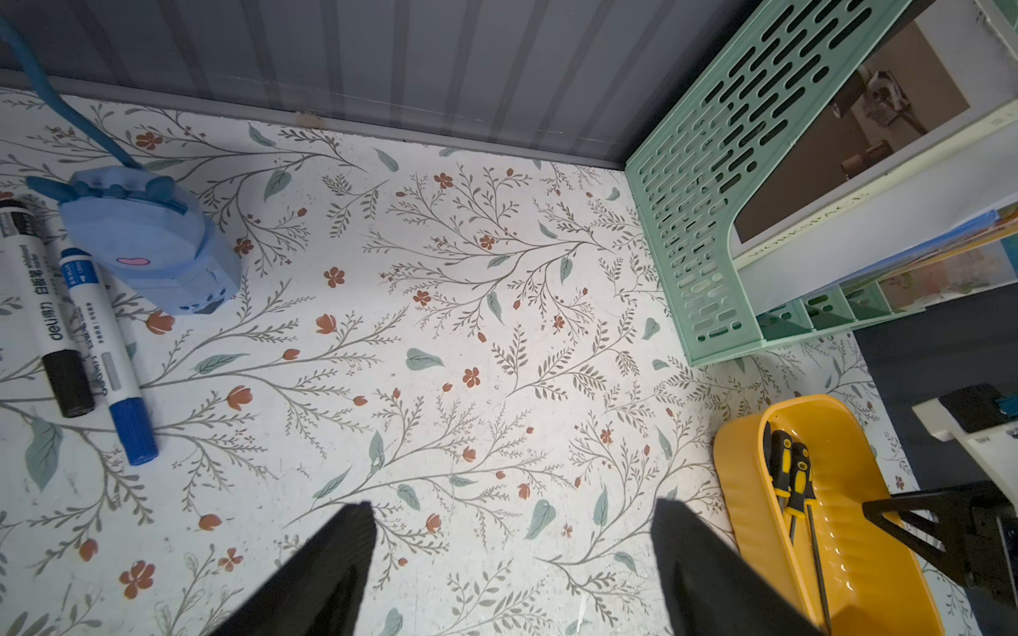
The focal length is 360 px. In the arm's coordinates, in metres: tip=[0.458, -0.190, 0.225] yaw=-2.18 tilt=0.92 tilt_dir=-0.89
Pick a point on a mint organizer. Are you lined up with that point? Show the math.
Mint organizer: pixel (722, 140)
Where the gripper would land if it went straight down: (416, 494)
Error right in the image ~ 0.244 m
Error up in the image ~ 0.288 m
Image right, in the arm's axes = (cos(yaw), sin(yaw)) = (cos(-2.18), sin(-2.18)) = (-0.572, -0.820)
Image up, in the arm's axes = (-sin(yaw), cos(yaw)) = (0.820, -0.572)
Move = error right * image right + error up * image up = 0.244 * (-0.572, -0.820) + 0.288 * (0.820, -0.572) = (0.097, -0.365) m
Target = tip + move = (0.458, -0.190) + (0.097, -0.365) = (0.555, -0.555) m
Distance to move = sqrt(0.097**2 + (-0.365)**2) = 0.378 m
Lined up (within 0.02 m)? 0.378 >= 0.02, so no
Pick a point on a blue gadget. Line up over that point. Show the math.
Blue gadget: pixel (135, 219)
Where the gripper would land if it went straight down: (416, 494)
Error right in the image ~ -0.166 m
Error up in the image ~ 0.126 m
Image right, in the arm's axes = (cos(yaw), sin(yaw)) = (cos(-2.18), sin(-2.18)) = (-0.572, -0.820)
Image up, in the arm's axes = (-sin(yaw), cos(yaw)) = (0.820, -0.572)
Move = error right * image right + error up * image up = -0.166 * (-0.572, -0.820) + 0.126 * (0.820, -0.572) = (0.198, 0.064) m
Target = tip + move = (0.458, -0.190) + (0.198, 0.064) = (0.656, -0.126) m
Distance to move = sqrt(0.198**2 + 0.064**2) = 0.208 m
Already lined up (within 0.02 m)? 0.208 >= 0.02, so no
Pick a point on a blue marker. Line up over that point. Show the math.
Blue marker: pixel (107, 352)
Where the gripper would land if it went straight down: (416, 494)
Error right in the image ~ -0.199 m
Error up in the image ~ 0.079 m
Image right, in the arm's axes = (cos(yaw), sin(yaw)) = (cos(-2.18), sin(-2.18)) = (-0.572, -0.820)
Image up, in the arm's axes = (-sin(yaw), cos(yaw)) = (0.820, -0.572)
Move = error right * image right + error up * image up = -0.199 * (-0.572, -0.820) + 0.079 * (0.820, -0.572) = (0.179, 0.118) m
Target = tip + move = (0.458, -0.190) + (0.179, 0.118) = (0.637, -0.072) m
Distance to move = sqrt(0.179**2 + 0.118**2) = 0.214 m
Already lined up (within 0.02 m)? 0.214 >= 0.02, so no
